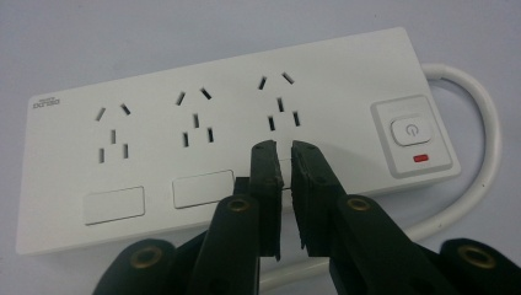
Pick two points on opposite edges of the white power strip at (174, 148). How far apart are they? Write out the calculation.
Real span ≈ 20.8 cm
Edges: (24, 175), (433, 102)
Span in pixels = √((433 − 24)² + (175 − 102)²) = 415 px
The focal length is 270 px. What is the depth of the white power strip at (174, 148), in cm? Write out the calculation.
Distance from the camera = focal length × real span ÷ span in pixels = 270 × 20.8 ÷ 415 = 13.5 cm
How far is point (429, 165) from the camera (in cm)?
12.1
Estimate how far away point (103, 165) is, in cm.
13.2
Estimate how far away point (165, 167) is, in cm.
13.0
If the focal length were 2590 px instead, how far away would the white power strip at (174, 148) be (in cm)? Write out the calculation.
Distance from the camera = focal length × real span ÷ span in pixels = 2590 × 20.8 ÷ 415 = 129.8 cm
